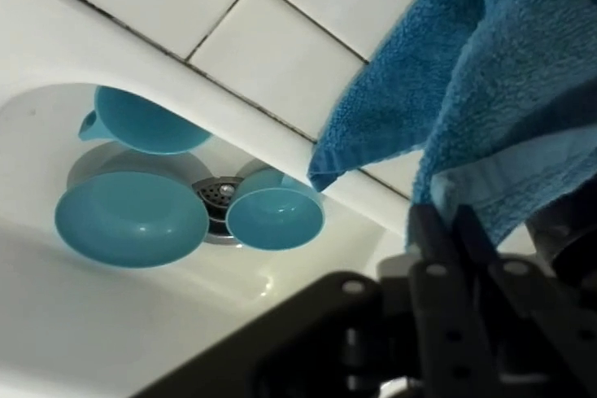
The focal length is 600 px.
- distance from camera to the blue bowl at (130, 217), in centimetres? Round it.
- The depth is 60 centimetres.
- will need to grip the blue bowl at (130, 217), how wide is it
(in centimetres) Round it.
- My estimate is 15 centimetres.
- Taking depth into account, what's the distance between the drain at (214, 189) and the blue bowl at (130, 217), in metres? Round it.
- Around 0.09 metres.
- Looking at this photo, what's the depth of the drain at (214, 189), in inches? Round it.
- It's roughly 24 inches from the lens.
